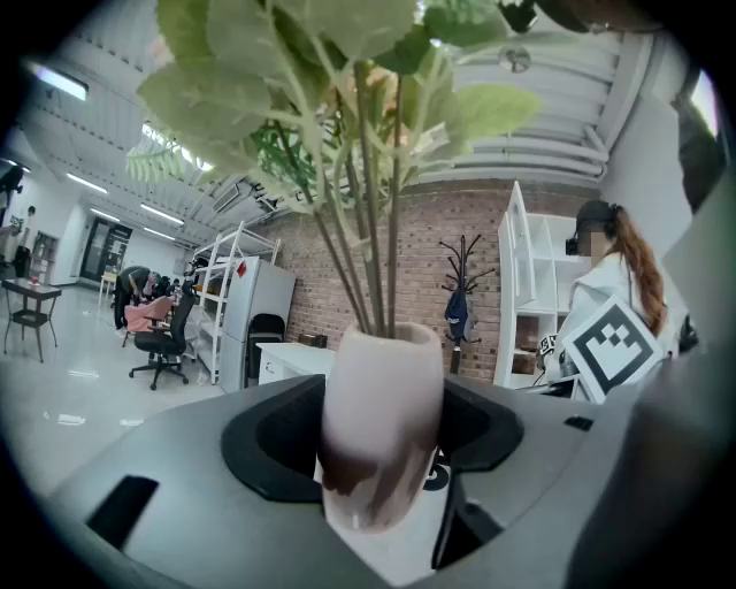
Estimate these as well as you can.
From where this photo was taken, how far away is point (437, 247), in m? approx. 1.42 m
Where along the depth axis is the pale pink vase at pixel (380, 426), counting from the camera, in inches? approx. 2 in
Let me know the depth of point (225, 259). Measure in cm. approx. 199 cm
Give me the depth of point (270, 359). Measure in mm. approx. 1226 mm
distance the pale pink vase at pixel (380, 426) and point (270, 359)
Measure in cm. approx. 149 cm
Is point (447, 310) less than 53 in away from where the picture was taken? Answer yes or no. yes
